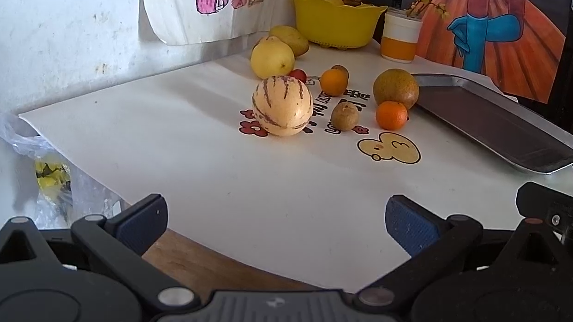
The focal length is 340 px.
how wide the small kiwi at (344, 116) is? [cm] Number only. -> 2.8
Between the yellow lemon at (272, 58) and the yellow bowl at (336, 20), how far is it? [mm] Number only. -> 288
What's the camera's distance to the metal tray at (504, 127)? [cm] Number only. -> 38.9
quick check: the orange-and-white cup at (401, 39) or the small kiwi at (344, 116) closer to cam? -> small kiwi
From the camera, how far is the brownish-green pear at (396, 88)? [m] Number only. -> 0.366
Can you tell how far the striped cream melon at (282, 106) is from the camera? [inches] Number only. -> 11.0
